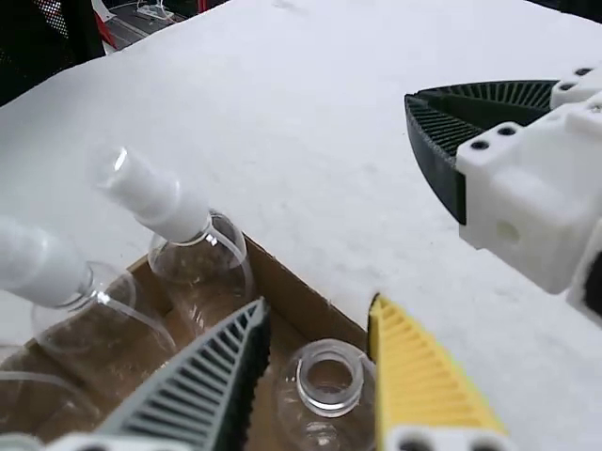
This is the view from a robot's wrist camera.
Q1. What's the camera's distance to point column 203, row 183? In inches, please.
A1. 12.8

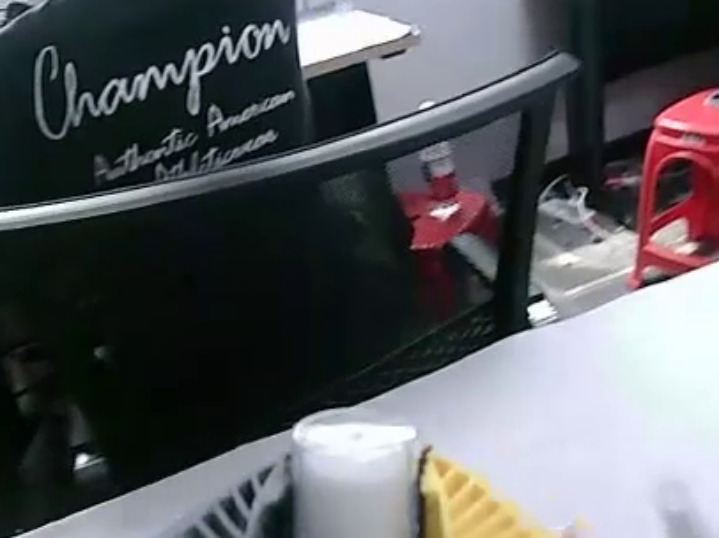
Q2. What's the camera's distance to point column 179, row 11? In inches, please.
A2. 35.4

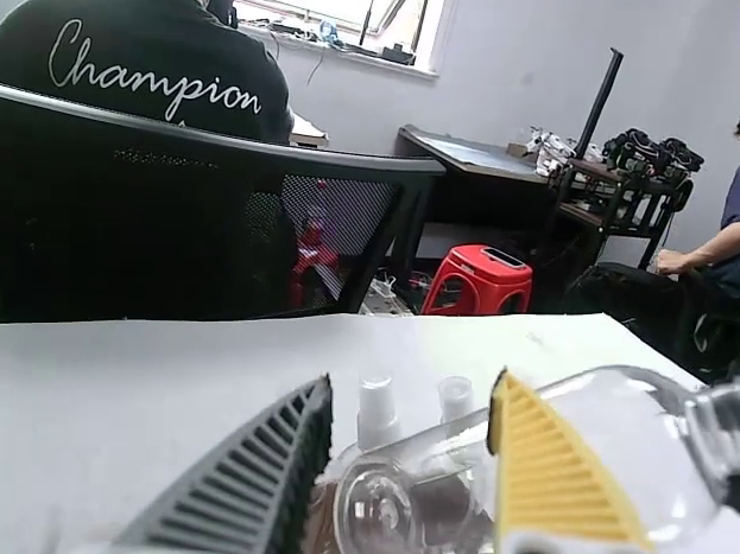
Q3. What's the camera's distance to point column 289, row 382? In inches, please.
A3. 18.9

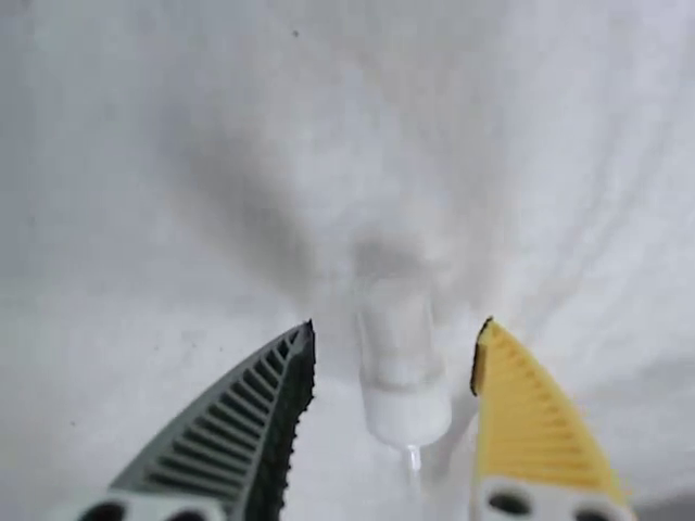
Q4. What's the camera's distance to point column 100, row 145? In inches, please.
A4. 4.7

